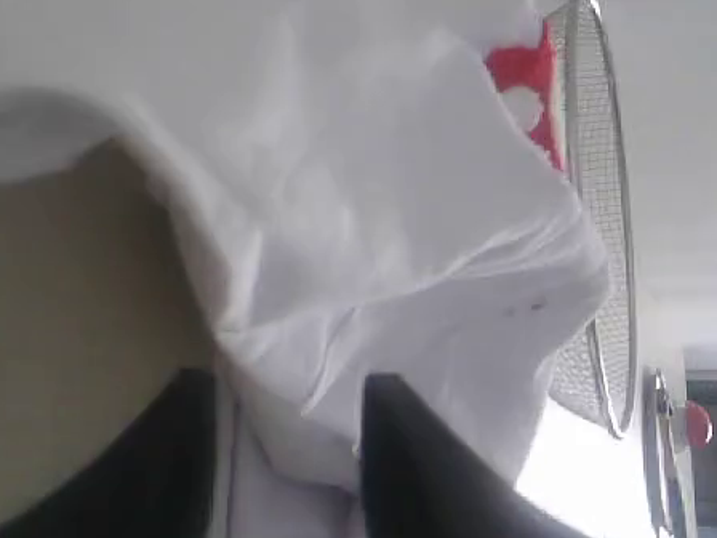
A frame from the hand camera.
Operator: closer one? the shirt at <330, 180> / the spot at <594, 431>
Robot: The closer one is the shirt at <330, 180>.
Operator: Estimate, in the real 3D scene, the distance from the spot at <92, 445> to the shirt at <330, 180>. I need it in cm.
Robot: Roughly 10.1 centimetres.
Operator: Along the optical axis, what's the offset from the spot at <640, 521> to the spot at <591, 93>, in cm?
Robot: Approximately -50.7 centimetres.
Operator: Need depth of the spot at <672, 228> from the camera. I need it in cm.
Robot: It's 117.6 centimetres away.
